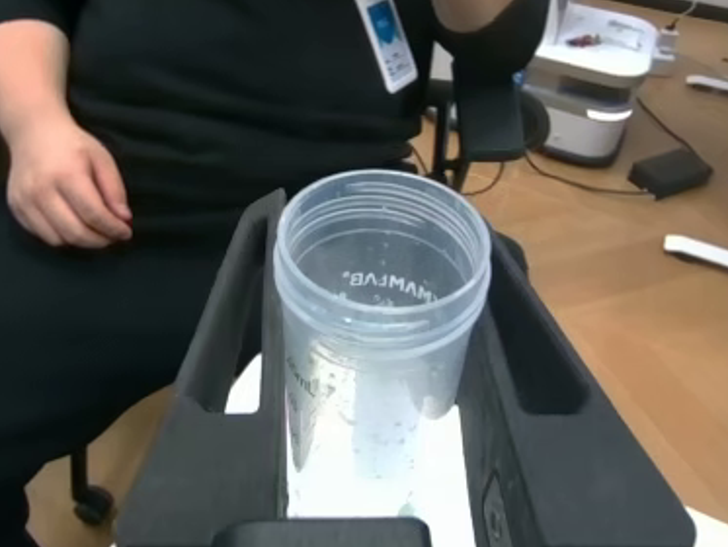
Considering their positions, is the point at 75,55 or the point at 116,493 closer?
the point at 75,55

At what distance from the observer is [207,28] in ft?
1.82

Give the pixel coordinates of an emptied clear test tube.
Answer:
(377, 315)

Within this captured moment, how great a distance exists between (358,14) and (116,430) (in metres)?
0.83

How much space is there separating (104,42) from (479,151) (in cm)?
38.9

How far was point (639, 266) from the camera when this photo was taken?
1.53 metres

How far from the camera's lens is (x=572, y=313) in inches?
55.27

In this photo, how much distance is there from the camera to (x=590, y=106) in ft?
5.59

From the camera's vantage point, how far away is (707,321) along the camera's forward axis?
4.672 feet

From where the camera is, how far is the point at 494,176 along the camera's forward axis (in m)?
1.74

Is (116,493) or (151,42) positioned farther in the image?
(116,493)

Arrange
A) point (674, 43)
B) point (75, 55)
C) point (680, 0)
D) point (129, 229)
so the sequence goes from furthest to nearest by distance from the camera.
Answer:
point (680, 0)
point (674, 43)
point (75, 55)
point (129, 229)

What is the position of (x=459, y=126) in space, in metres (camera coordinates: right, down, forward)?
(0.101, -0.158, 0.680)

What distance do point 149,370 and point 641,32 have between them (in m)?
1.75

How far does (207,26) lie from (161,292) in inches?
9.65

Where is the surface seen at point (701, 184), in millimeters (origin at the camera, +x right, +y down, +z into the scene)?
(921, -246, 1793)

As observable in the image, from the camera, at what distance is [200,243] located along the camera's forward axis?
574 millimetres

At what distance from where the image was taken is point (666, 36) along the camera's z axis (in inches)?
89.91
